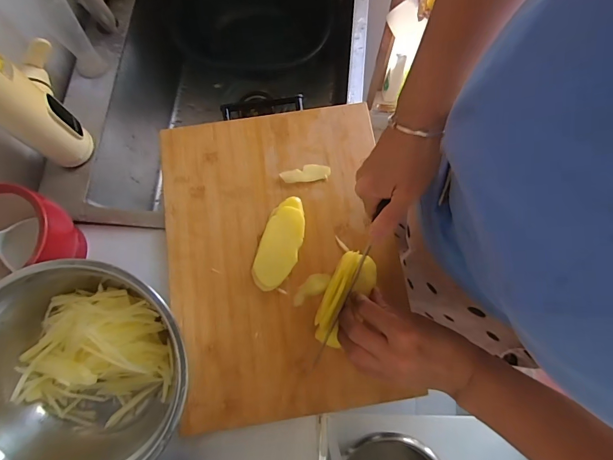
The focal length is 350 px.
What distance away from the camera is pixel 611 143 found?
15.0 cm

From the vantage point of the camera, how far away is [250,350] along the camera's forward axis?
43.5 centimetres

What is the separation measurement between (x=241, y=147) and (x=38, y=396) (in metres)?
0.397

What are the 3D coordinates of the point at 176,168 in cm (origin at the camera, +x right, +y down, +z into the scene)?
(-18.0, -8.6, 49.1)

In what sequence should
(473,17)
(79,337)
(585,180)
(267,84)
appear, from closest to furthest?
(585,180) → (473,17) → (79,337) → (267,84)

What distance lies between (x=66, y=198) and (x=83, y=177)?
4.0 centimetres

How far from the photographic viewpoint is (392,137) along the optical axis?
33.6 centimetres

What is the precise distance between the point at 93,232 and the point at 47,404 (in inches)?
8.65

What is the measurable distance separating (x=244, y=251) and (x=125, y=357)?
0.602 ft

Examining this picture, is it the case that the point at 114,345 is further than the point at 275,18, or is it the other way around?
the point at 275,18

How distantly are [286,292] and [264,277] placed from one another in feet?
0.111

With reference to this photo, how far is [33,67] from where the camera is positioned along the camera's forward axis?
44.8 cm

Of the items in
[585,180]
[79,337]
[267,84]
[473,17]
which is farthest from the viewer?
[267,84]

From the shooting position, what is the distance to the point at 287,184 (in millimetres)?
477

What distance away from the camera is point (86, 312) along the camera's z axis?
41.1 centimetres

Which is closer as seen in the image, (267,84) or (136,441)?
(136,441)

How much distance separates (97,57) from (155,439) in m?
0.547

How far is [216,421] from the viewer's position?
413 mm

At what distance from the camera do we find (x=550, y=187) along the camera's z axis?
6.80 inches

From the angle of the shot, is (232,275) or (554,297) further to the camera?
(232,275)

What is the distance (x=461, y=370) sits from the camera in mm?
335

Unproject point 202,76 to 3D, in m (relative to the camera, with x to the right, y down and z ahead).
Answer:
(-0.225, -0.332, 0.765)

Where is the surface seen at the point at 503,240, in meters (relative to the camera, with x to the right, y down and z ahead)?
(0.109, 0.006, 0.196)
